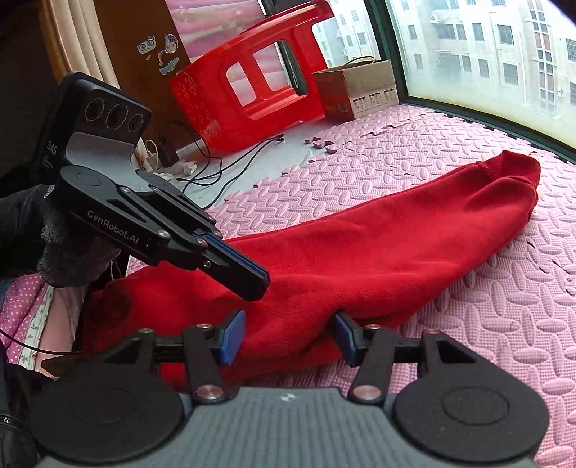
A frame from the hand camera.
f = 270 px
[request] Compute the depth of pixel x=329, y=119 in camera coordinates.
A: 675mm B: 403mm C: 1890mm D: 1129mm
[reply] A
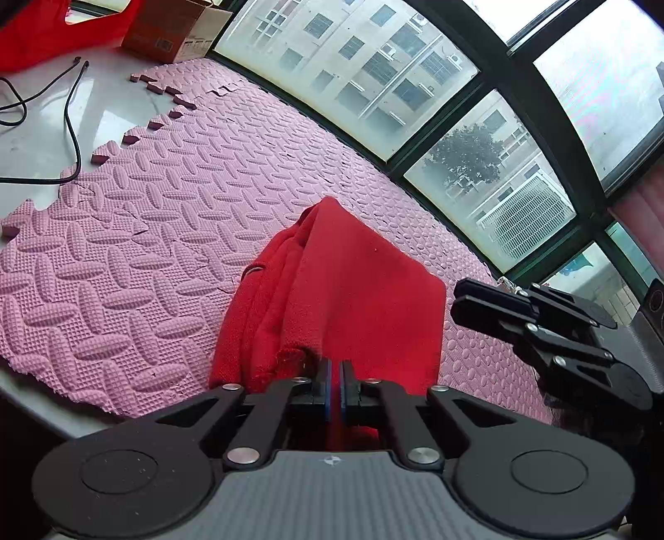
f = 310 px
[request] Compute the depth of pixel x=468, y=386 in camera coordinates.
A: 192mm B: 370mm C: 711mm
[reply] B
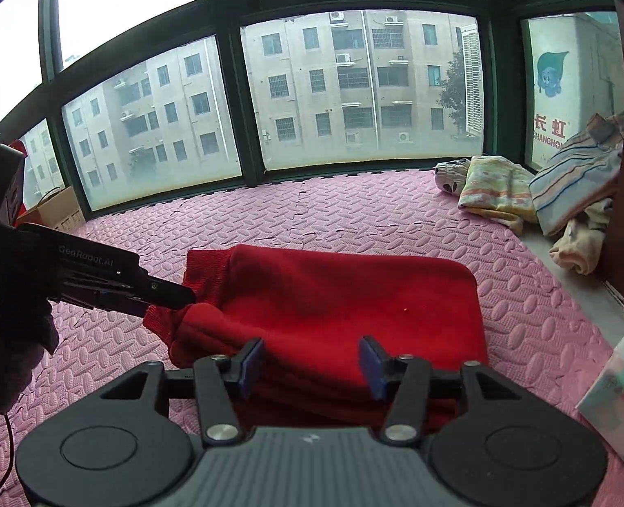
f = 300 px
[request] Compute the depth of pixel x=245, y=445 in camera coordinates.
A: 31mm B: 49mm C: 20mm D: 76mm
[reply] B
